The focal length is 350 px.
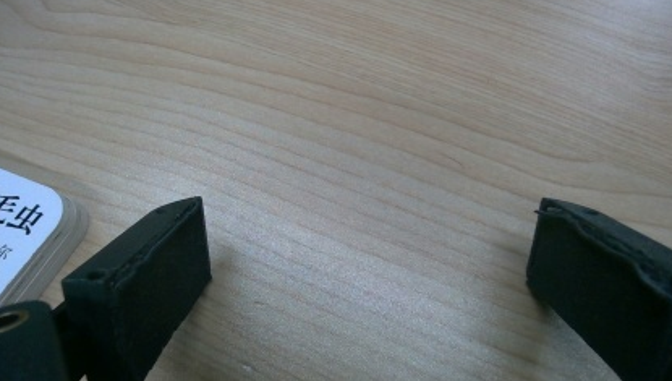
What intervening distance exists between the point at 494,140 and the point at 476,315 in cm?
5.7

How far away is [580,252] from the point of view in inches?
2.65

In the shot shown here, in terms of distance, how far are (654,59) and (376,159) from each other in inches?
4.60

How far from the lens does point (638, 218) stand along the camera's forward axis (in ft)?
0.342

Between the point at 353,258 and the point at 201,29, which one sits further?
the point at 201,29

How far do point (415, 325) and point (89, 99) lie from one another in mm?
134

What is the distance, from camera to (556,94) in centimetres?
12.5

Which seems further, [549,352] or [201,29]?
[201,29]

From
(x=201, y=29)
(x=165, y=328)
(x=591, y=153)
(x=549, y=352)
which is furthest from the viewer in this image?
(x=201, y=29)

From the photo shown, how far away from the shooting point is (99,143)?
0.118m

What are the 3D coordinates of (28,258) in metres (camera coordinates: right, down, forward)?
(-0.078, 0.017, 0.089)

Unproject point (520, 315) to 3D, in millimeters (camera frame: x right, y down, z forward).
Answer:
(49, 33, 92)

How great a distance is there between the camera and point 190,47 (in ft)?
0.453

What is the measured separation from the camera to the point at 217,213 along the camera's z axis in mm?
106

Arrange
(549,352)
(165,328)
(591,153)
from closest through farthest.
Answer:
1. (165,328)
2. (549,352)
3. (591,153)

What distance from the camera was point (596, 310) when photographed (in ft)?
0.212

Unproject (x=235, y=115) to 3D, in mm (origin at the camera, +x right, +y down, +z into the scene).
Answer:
(-35, -26, 122)

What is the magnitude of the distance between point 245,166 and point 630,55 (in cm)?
15.0

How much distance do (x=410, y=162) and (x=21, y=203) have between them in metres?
0.112

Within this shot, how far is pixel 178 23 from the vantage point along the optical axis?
0.145 meters

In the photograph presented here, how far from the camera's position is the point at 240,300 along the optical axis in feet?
0.310

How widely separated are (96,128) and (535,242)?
0.138 meters

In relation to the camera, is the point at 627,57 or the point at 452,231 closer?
the point at 452,231
